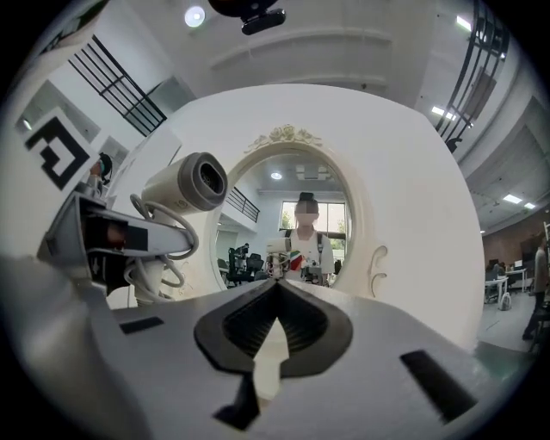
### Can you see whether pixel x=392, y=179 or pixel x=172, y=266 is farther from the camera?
Pixel x=392, y=179

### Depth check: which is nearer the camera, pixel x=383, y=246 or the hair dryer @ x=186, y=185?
The hair dryer @ x=186, y=185

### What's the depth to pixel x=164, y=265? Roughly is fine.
0.13 m

